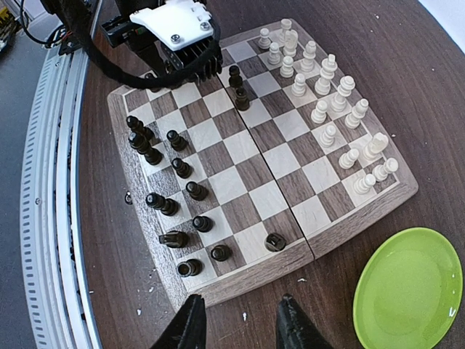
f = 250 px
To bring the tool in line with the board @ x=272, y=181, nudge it right.
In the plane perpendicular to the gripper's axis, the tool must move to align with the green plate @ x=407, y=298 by 19 centimeters right and 12 centimeters down.
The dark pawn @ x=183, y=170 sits 16 centimeters from the gripper's fingertips.
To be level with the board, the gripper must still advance 15 centimeters.
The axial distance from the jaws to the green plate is 7 centimeters.
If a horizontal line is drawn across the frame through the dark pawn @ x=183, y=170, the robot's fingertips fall below it.
